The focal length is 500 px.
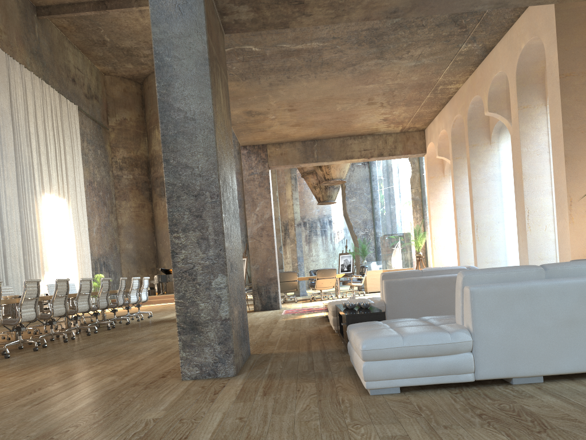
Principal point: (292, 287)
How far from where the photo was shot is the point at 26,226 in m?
16.6

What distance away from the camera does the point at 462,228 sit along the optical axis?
9.75 m

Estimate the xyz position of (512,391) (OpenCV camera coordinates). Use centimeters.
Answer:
(128, 60, 293)

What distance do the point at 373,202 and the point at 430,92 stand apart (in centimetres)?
1759

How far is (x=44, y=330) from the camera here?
34.2ft

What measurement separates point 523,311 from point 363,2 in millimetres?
3338

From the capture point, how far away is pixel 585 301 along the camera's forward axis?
3.04m

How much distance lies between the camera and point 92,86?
77.8ft

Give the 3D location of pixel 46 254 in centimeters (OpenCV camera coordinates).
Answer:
(-871, -120, 1779)

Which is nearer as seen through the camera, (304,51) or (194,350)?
(194,350)

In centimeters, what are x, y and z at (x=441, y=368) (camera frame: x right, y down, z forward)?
(90, 49, 306)

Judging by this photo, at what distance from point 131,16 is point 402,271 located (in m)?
18.9

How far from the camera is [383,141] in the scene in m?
11.6

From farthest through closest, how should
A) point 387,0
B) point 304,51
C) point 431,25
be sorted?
point 304,51 > point 431,25 > point 387,0

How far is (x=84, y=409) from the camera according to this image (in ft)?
11.0

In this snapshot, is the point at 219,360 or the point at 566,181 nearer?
the point at 219,360

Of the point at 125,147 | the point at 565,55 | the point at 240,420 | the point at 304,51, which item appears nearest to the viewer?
the point at 240,420

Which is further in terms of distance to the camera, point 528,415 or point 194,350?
point 194,350

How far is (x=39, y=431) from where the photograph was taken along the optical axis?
2.90 meters

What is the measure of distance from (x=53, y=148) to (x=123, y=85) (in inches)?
339

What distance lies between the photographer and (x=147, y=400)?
3.47 m

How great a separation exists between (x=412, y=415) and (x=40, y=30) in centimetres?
2199

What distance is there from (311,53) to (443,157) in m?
4.70
